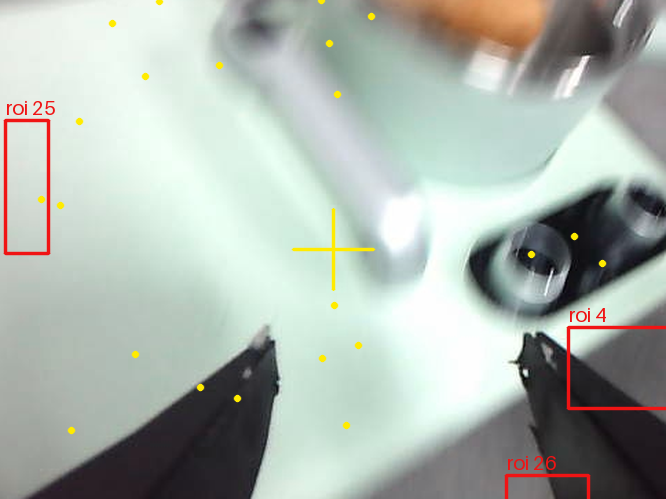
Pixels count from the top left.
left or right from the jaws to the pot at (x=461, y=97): Right
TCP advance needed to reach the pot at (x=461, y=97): 15.4 cm
